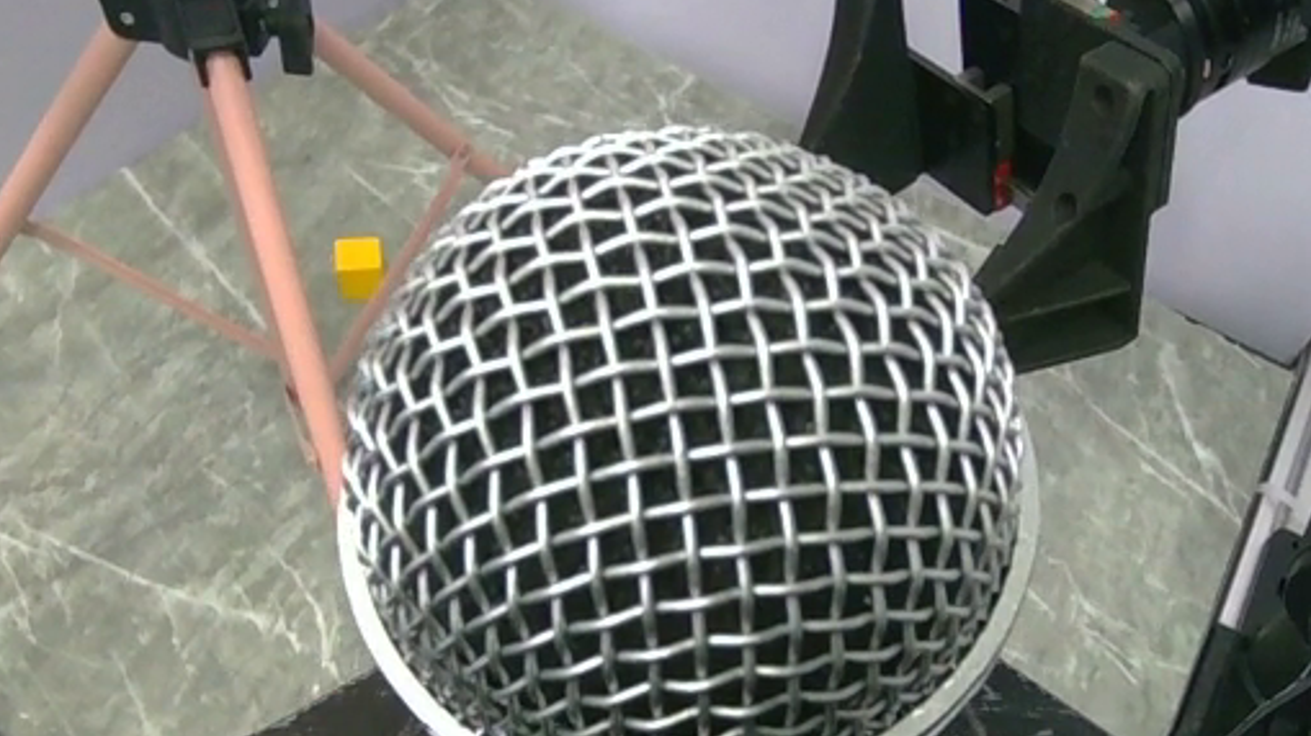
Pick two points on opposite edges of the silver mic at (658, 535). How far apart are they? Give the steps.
Actual size: about 5.5 cm
Edge pixels: (355, 375), (967, 699)
Apparent size = sqrt((967 - 355)^2 + (699 - 375)^2) = 692 px
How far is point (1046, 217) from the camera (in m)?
0.324
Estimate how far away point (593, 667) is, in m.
0.076
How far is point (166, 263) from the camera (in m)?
0.653
